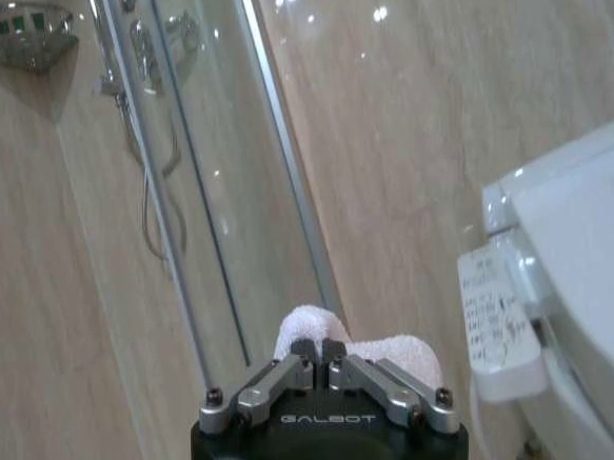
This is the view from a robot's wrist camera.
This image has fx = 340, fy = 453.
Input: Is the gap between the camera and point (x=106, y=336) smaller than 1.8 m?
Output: yes
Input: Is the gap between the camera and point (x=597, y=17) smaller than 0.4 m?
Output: no
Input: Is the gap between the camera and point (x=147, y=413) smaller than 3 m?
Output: yes
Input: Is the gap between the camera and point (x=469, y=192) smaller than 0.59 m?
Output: no
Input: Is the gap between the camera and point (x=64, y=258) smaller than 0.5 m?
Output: no
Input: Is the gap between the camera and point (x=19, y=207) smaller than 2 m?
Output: yes
